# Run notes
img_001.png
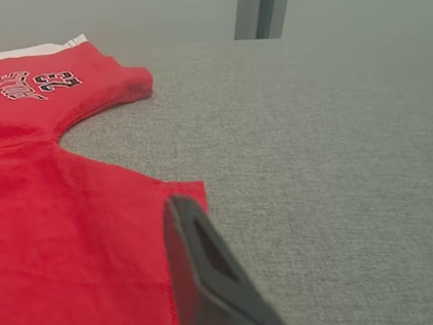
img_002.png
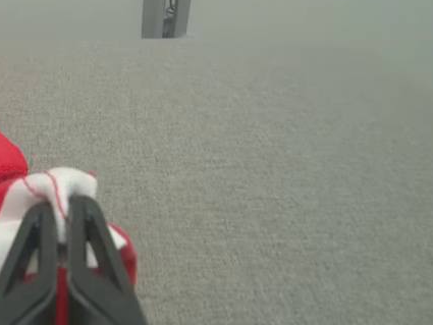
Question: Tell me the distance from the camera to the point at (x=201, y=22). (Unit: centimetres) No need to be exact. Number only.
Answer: 78

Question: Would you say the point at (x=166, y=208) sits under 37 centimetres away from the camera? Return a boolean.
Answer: true

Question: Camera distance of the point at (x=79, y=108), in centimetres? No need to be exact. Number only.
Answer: 33

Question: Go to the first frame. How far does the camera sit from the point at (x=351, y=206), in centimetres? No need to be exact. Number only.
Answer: 27

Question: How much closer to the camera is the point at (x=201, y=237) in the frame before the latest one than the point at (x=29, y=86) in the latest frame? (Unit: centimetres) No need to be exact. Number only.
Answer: 25

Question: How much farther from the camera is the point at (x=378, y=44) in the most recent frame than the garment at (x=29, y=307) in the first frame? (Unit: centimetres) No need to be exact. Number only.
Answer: 66

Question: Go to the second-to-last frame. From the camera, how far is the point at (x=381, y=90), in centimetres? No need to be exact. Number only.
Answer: 39

